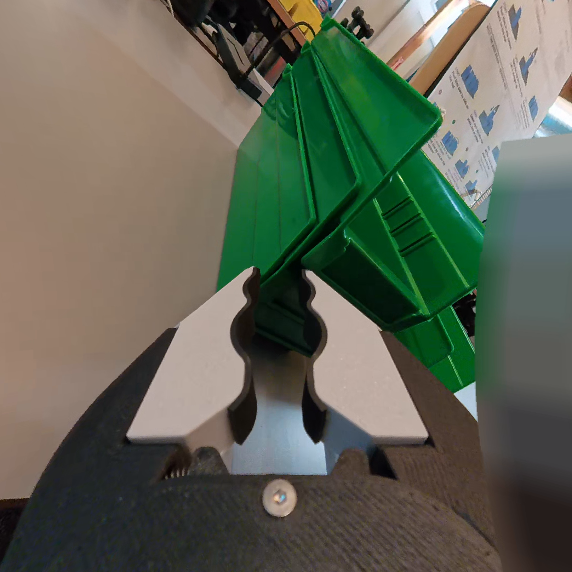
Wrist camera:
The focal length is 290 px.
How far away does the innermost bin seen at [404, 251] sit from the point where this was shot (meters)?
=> ~0.215 m.
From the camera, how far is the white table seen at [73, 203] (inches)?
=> ~6.5 in.
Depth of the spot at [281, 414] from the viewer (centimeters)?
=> ~19.7 cm.
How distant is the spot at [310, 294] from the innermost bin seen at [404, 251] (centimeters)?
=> ~12.8 cm.
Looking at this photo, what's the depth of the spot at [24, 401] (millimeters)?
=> ~107 mm.
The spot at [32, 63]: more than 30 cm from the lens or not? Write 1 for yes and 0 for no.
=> 0
